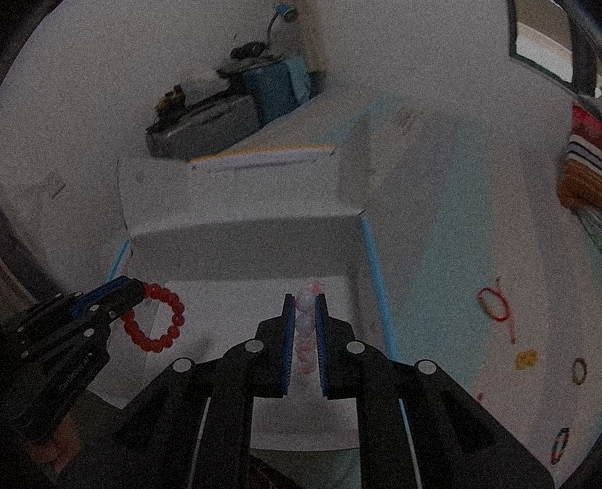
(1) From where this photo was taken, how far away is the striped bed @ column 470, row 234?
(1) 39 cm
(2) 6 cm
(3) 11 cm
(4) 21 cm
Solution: 1
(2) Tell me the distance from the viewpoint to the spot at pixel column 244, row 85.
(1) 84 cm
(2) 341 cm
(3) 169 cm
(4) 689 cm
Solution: 1
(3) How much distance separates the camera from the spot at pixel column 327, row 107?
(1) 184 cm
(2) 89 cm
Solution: 2
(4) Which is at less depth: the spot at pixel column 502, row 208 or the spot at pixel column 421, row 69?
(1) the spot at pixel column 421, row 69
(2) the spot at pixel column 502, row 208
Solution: 2
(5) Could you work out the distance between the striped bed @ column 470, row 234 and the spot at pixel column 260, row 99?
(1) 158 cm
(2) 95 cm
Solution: 2
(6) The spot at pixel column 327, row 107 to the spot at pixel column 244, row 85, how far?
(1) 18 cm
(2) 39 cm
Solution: 2
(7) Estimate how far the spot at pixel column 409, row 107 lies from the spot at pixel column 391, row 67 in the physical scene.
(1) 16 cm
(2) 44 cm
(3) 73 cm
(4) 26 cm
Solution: 4
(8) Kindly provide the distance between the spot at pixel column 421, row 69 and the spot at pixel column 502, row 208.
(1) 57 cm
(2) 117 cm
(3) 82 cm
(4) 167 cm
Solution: 3
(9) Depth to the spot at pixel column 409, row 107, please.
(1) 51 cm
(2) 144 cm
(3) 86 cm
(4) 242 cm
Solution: 3
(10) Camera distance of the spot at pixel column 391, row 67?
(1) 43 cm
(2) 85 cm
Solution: 2
